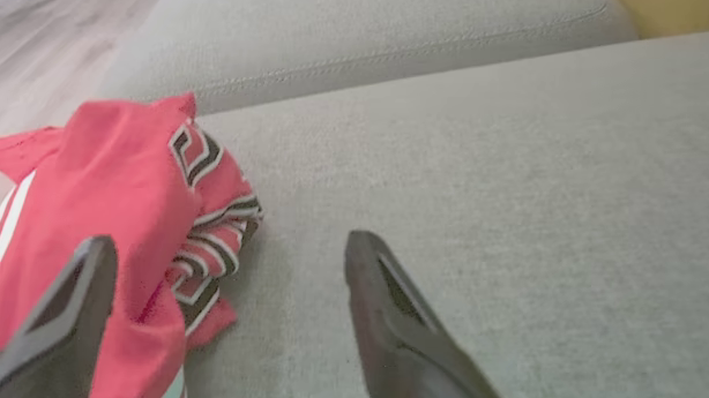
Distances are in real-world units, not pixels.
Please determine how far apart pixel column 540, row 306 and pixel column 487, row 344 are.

As the crow flies, pixel column 540, row 306 to pixel column 487, row 344 is 0.025 metres.

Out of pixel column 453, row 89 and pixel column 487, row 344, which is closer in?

Looking at pixel column 453, row 89 and pixel column 487, row 344, the camera sits closer to pixel column 487, row 344.

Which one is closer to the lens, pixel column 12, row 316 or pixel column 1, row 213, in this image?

From the camera's viewpoint, the closer of pixel column 12, row 316 and pixel column 1, row 213 is pixel column 12, row 316.

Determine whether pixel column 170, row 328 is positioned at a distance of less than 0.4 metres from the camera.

yes

